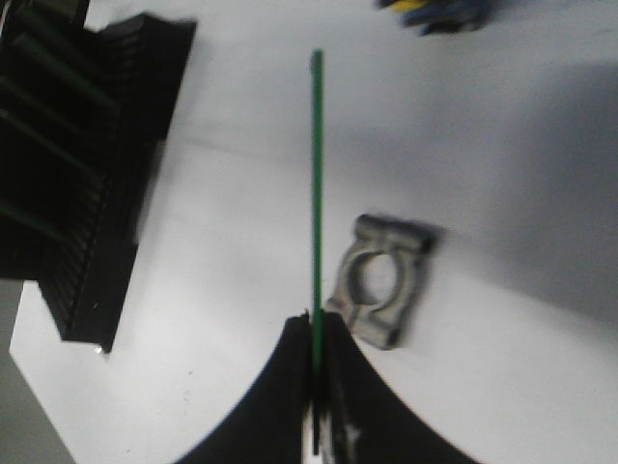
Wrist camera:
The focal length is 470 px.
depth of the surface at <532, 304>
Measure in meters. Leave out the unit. 0.175
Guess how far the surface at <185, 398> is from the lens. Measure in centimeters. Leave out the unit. 31.4
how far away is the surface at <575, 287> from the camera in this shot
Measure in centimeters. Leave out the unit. 16.6
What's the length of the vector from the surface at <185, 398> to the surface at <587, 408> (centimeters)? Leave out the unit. 23.9
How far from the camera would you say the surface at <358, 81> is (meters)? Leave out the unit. 0.249
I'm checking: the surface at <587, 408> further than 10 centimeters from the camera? yes
